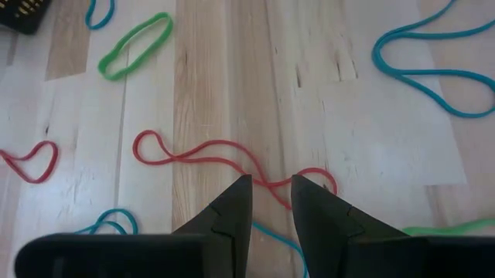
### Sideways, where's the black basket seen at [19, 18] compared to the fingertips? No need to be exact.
About 22 cm left, I think.

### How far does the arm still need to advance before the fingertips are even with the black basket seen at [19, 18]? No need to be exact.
16 cm from the fingertips.

